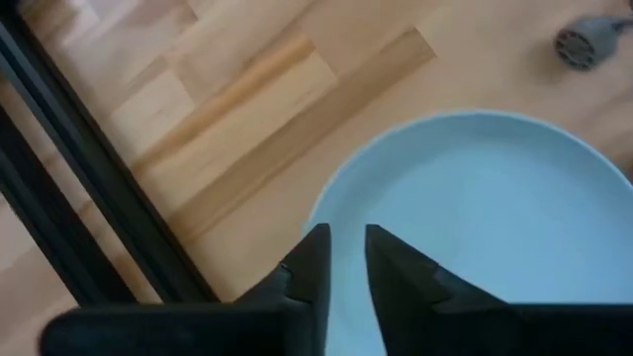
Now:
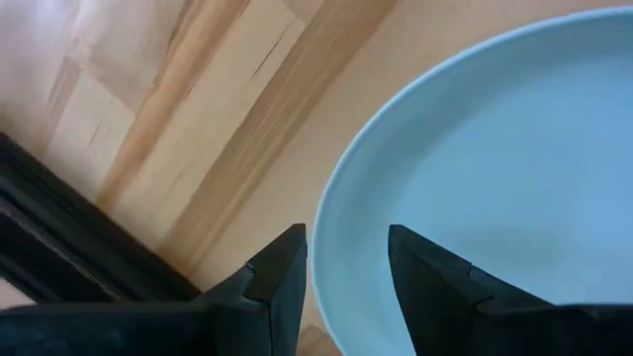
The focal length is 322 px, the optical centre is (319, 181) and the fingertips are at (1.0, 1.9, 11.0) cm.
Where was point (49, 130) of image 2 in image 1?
[118, 103]
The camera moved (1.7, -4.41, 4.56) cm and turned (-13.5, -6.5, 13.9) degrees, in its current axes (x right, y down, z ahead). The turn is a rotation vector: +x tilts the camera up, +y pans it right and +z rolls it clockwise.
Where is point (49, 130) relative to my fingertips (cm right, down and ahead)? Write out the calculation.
Match in image 1: (118, 103)
Lens distortion: small
Without the rotation = (118, 103) rotated by (13.5, 6.5, -13.9) degrees = (132, 74)
Disparity in x = 132 - 49 = 83 px
Pixels from centre = 132 - 319 = -187 px
Depth = (focal length * move right - pixels from centre * move ahead) / disparity = (322 * 1.7 - (-187) * 4.56) / 83 = (547.4 - (-852.72)) / 83 = 1400.12 / 83 = 16.9 cm
Right of the camera ~ -14.4 cm
Down from the camera ~ -2.7 cm
Offset = (right, down, depth) - fingertips = (-14.4, -2.7, 16.9) - (1.0, 1.9, 11.0) = (-15.4, -4.6, 5.9) cm
If I closed now, would that point be between the fingertips? no
